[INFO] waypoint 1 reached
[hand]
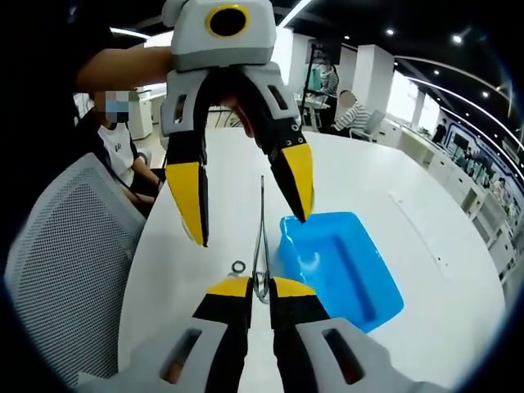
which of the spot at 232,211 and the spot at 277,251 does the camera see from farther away spot at 232,211
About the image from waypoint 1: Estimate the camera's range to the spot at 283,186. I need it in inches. 4.6
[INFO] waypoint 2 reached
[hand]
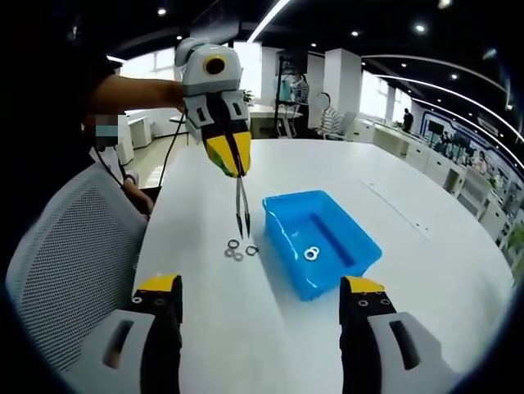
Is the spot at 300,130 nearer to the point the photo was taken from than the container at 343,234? No
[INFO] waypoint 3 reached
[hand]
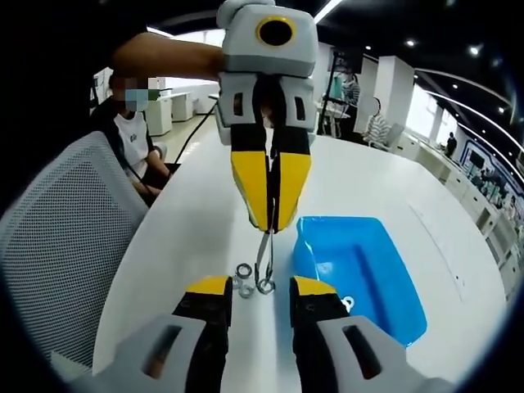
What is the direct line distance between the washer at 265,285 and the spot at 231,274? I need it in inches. 1.6
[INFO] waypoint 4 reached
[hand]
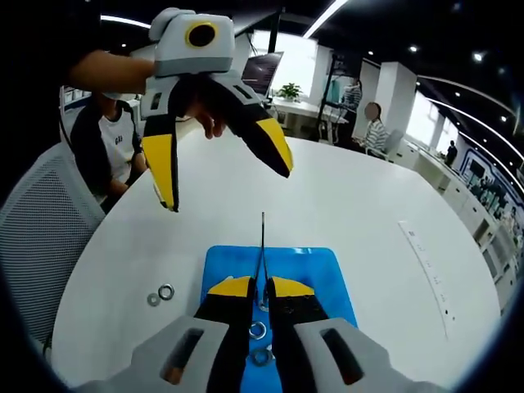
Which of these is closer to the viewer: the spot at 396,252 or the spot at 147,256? spot at 147,256
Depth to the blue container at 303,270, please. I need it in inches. 6.8
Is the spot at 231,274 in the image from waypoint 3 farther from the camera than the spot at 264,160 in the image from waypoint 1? No
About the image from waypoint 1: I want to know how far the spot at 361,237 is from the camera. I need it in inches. 8.5
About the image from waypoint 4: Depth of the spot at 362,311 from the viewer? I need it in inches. 5.9
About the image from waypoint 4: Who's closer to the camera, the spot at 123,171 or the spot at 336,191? spot at 336,191
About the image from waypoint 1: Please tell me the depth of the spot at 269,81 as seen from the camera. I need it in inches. 4.3
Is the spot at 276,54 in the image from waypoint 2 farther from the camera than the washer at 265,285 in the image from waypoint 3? Yes
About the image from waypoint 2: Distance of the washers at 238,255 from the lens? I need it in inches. 9.7
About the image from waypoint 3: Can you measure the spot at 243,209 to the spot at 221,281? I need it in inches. 6.8
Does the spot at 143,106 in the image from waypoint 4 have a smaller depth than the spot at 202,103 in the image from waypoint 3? Yes
